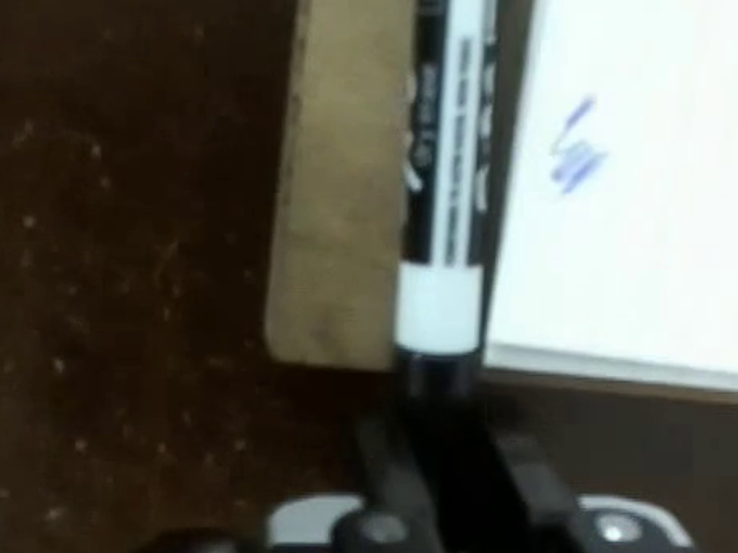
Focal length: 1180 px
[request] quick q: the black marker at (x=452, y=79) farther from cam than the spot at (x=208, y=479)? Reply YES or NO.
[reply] NO.
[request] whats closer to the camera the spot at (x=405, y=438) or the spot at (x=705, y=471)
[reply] spot at (x=405, y=438)
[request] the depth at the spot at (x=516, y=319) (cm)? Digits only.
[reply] 16.5
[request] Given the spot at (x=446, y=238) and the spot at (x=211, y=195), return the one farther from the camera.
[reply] spot at (x=211, y=195)
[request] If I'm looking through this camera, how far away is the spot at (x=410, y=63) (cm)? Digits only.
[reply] 15.7
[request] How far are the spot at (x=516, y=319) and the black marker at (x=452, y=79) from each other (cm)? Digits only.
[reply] 3.5
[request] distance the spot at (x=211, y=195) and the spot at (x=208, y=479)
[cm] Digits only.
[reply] 4.5
